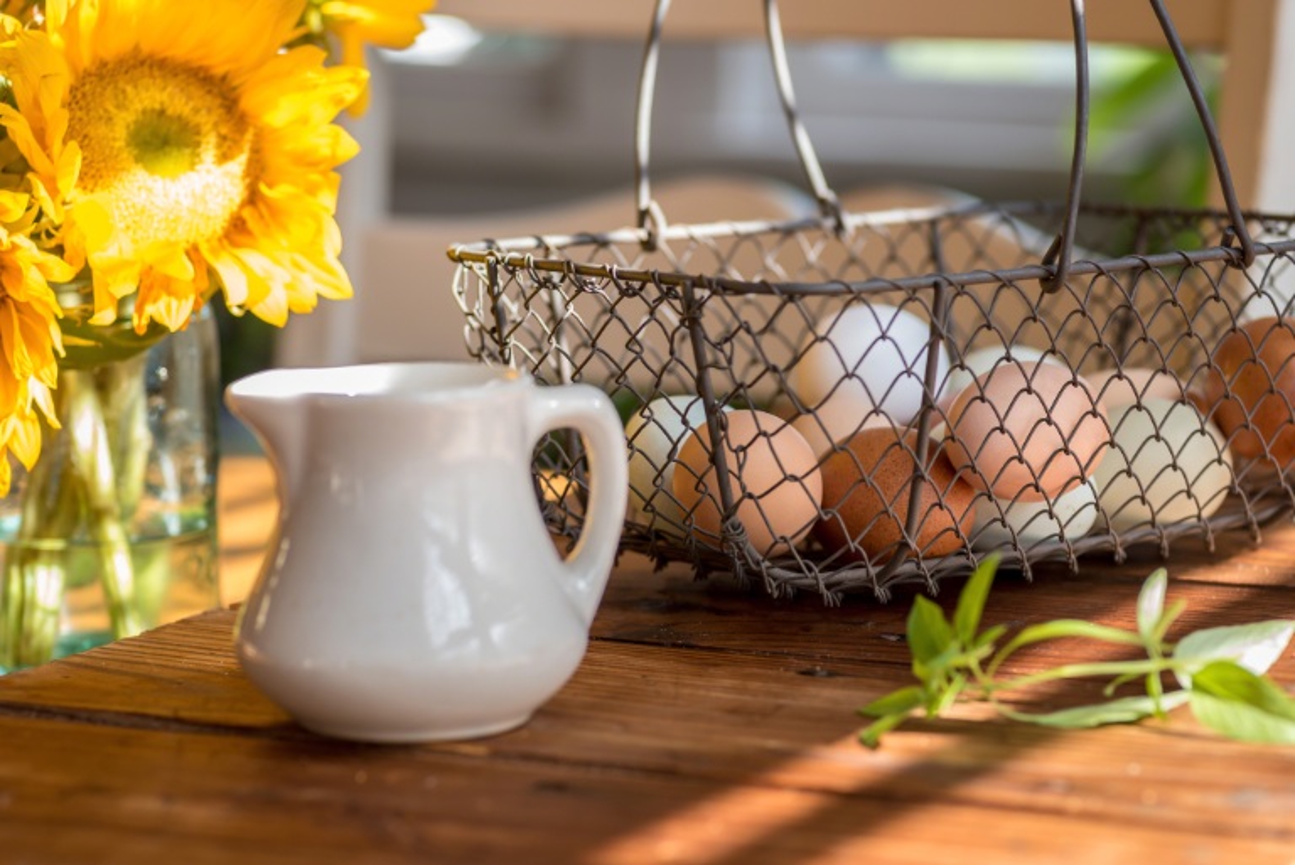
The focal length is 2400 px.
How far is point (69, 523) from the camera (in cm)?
82.3
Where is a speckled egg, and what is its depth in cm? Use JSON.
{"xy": [1162, 466], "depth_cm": 83.6}
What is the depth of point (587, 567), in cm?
68.2
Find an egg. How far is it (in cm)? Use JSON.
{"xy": [1027, 432], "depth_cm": 76.7}
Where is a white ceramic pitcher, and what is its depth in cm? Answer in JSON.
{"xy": [422, 548], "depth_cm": 64.4}
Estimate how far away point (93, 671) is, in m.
0.718
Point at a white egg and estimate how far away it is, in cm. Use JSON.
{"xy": [867, 361], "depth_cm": 87.1}
